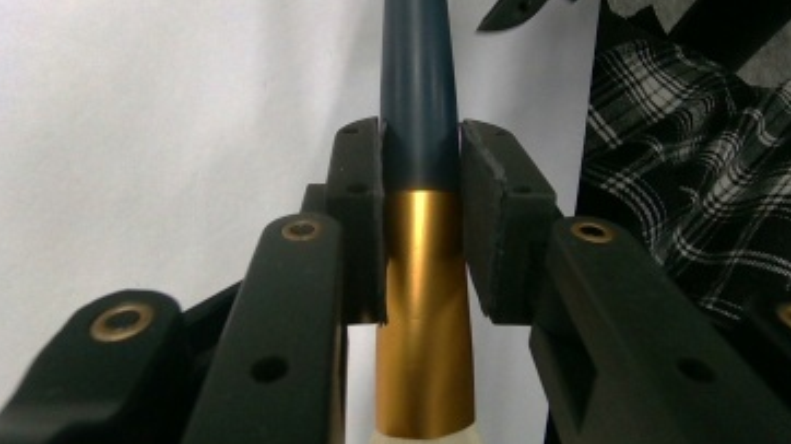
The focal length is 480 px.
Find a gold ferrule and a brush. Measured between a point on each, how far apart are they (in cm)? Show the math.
Gold ferrule: pixel (422, 335), depth ~ 8.7 cm
Brush: pixel (427, 436), depth ~ 8.4 cm
Offset across the image ~ 1.7 cm
Depth offset = 8.7 - 8.4 = 0.3 cm
Straight-line distance = sqrt(offset across the image**2 + depth offset**2) = sqrt(1.7**2 + 0.3**2) = 1.7 cm
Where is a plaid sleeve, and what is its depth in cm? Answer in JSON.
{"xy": [719, 156], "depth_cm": 22.9}
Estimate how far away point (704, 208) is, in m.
0.218
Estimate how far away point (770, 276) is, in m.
0.178
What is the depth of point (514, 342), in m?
0.164
